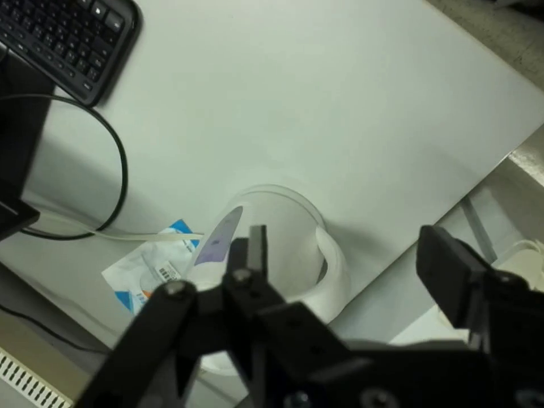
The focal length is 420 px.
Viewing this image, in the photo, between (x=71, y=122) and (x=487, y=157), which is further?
(x=71, y=122)

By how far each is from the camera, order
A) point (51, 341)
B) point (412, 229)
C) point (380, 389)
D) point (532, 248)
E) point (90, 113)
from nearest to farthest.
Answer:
point (380, 389), point (532, 248), point (412, 229), point (90, 113), point (51, 341)

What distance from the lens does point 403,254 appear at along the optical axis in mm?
577

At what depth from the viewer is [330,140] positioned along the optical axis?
0.543 m

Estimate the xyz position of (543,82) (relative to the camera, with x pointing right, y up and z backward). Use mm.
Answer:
(679, 305, -1050)

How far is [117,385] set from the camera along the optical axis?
8.4 cm

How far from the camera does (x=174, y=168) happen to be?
62.4cm

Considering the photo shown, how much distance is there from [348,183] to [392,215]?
0.235 ft

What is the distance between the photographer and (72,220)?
0.715m

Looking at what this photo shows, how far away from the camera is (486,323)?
0.098 m

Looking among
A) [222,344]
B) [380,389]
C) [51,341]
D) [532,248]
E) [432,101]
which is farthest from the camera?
[51,341]

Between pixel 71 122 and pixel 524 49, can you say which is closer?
pixel 71 122

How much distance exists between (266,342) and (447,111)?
468mm

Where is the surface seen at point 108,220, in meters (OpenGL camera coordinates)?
(-0.272, -0.027, -0.689)

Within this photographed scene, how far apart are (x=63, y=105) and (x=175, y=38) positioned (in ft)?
0.732

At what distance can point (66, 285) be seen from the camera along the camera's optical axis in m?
0.773

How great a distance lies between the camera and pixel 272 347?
0.094m

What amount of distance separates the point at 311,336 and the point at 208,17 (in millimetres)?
524

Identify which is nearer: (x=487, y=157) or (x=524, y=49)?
(x=487, y=157)

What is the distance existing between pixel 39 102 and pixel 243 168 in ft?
1.133

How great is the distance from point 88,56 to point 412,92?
0.437 m

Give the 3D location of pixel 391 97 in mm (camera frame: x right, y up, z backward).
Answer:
(144, 129, -504)

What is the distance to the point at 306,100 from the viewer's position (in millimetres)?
534
